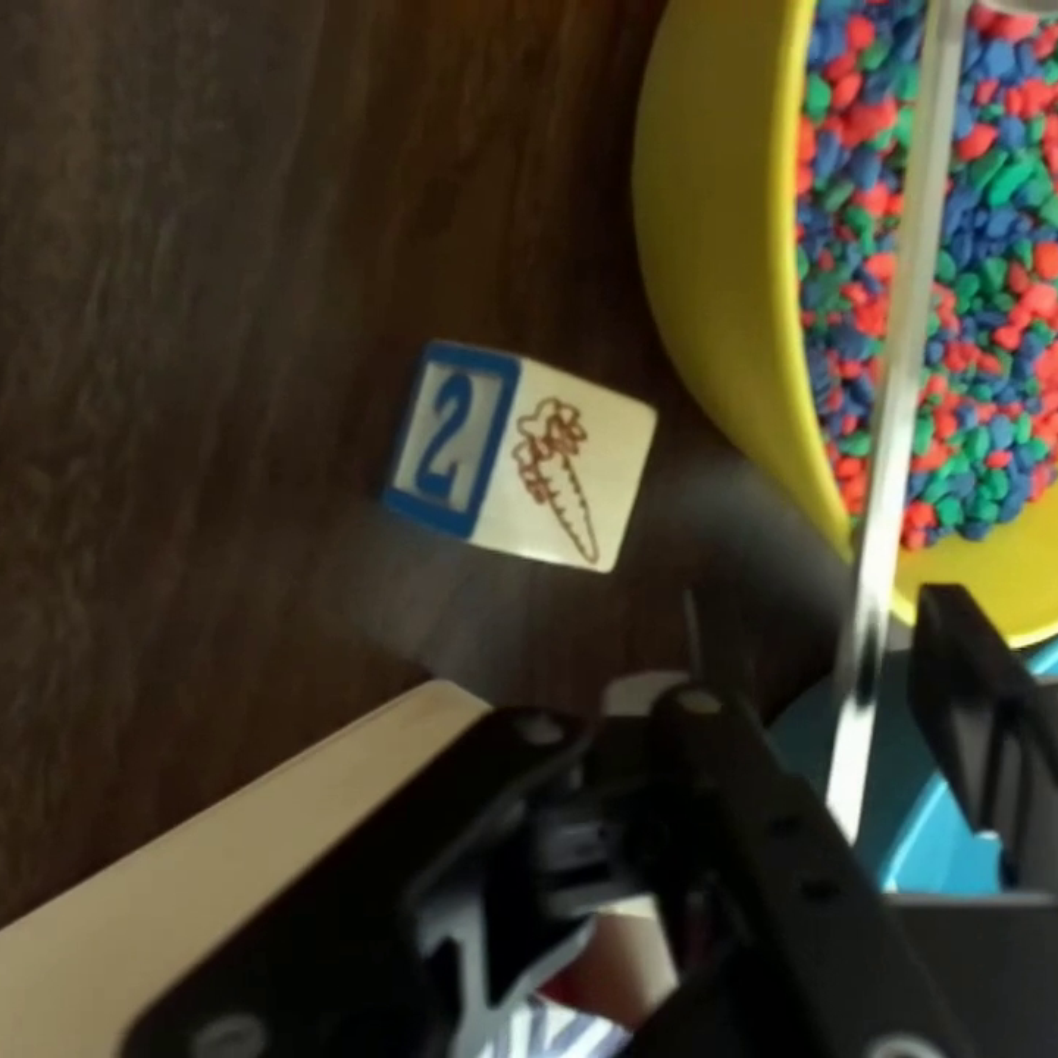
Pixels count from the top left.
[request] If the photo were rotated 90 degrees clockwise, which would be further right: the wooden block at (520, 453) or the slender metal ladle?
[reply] The slender metal ladle.
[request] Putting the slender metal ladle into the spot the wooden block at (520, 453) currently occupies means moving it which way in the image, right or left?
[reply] Left.
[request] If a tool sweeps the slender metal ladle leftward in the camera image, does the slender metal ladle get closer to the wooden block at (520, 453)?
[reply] Yes.
